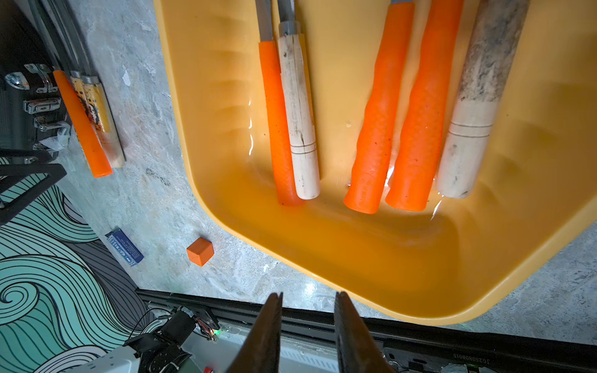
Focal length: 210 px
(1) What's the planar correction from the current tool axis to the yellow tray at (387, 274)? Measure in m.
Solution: right by 0.069 metres, down by 0.054 metres
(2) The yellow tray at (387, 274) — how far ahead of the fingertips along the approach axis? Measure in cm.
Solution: 6.4 centimetres
